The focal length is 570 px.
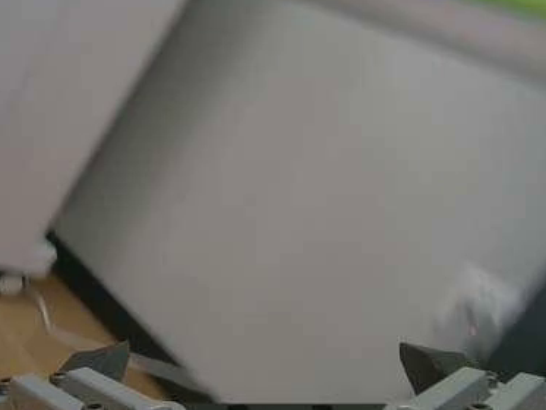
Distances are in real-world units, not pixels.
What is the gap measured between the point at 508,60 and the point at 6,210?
741 mm

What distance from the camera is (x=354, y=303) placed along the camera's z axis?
821 mm

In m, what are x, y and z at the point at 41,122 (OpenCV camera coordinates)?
(-0.324, -0.116, 0.785)

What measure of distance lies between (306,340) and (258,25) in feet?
1.883

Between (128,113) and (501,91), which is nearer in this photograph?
(501,91)

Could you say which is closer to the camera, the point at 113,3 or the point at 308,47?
the point at 113,3

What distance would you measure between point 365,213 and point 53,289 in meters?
0.596

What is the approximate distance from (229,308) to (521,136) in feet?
1.621

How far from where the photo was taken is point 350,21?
961 mm

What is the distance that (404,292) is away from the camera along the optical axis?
791mm

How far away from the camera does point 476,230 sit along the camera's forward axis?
77.1 centimetres

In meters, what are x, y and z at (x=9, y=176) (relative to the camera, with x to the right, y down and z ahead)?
(-0.372, -0.040, 0.786)

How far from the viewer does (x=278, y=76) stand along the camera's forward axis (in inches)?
39.40

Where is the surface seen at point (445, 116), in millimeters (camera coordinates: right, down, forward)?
(245, -126, 837)

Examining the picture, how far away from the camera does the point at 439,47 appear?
2.856 ft

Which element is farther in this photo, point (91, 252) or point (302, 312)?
point (91, 252)

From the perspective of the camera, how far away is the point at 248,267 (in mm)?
923

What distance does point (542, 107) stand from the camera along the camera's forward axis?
777mm

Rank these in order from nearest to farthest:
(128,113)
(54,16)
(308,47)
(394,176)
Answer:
(54,16) < (394,176) < (308,47) < (128,113)

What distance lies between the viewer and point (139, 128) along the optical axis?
1.131 meters

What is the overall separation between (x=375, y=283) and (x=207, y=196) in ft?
1.130

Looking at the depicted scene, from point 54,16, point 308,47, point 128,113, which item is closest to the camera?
point 54,16

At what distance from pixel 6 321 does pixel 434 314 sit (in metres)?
0.617
